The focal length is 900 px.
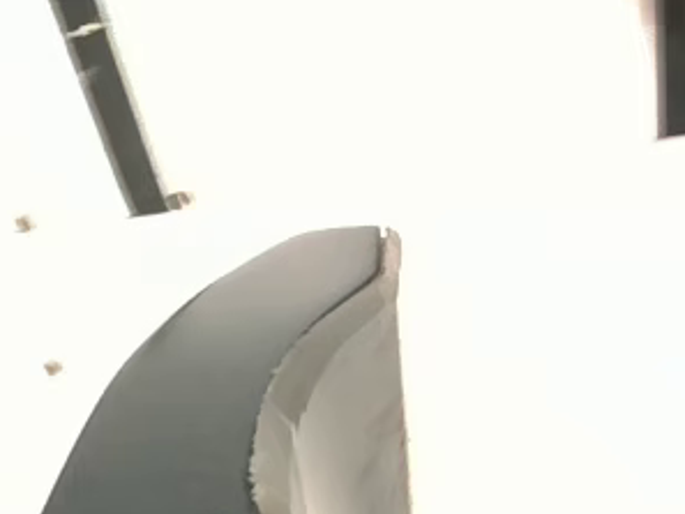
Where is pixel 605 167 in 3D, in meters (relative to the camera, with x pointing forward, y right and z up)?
(0.309, 0.091, 0.031)

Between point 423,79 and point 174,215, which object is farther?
point 174,215

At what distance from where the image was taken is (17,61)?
1.036ft

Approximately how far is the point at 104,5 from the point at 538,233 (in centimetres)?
16.6

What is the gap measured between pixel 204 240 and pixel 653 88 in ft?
0.552

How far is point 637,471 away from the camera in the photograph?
373 mm

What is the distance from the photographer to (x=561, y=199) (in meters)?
0.316

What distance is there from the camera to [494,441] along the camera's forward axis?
1.225 feet

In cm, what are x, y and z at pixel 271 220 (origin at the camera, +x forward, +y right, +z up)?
(33.5, -2.6, 1.3)

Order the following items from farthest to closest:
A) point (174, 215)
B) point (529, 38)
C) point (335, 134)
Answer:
point (174, 215)
point (335, 134)
point (529, 38)

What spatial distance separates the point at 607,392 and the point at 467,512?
0.291 feet

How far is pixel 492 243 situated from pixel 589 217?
0.036 metres

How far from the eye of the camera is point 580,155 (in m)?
0.308

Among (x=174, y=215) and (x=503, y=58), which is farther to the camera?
(x=174, y=215)

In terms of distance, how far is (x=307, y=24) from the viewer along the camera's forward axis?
297 millimetres

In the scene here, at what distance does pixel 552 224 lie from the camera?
0.321 m

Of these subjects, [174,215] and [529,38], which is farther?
[174,215]

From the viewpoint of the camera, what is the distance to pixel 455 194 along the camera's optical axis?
32.0 cm

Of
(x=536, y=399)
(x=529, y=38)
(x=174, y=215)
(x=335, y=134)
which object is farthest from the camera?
(x=536, y=399)

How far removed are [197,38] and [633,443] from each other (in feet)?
0.767

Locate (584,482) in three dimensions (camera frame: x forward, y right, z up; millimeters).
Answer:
(380, 105, -98)

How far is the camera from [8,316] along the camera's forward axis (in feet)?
1.214

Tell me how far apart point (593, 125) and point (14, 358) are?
0.250m
